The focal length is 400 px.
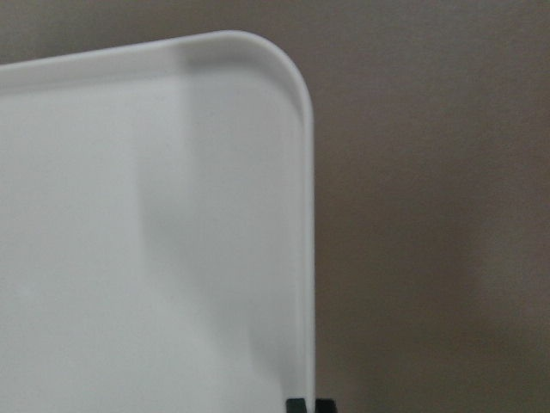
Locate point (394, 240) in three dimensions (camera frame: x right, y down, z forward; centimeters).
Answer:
(7.0, 2.1, 23.5)

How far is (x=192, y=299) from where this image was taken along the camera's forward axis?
0.604 ft

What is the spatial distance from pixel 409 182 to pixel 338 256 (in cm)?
6.1

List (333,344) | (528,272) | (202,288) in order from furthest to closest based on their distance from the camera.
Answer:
(333,344) → (528,272) → (202,288)

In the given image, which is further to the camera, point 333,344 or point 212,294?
point 333,344

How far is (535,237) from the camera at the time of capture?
0.701ft

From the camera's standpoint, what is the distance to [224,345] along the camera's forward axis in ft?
0.617

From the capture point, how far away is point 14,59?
0.297 m

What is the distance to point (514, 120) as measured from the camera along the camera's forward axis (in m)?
0.210

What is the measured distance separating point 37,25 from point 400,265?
0.995 ft

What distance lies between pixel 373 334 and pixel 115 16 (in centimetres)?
26.9

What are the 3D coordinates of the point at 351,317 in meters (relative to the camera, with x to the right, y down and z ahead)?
(0.047, 0.070, 0.249)

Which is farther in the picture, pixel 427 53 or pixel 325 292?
pixel 325 292

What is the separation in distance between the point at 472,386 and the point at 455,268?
72mm

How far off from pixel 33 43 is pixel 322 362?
306 millimetres

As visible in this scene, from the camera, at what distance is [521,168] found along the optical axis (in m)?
0.212

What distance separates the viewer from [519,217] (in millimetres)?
215

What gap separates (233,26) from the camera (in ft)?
0.807

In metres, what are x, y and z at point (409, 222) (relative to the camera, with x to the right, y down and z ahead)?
(0.078, 0.010, 0.232)

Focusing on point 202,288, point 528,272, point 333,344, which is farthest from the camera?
point 333,344

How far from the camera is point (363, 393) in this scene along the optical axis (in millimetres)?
253

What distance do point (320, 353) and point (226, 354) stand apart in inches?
3.48
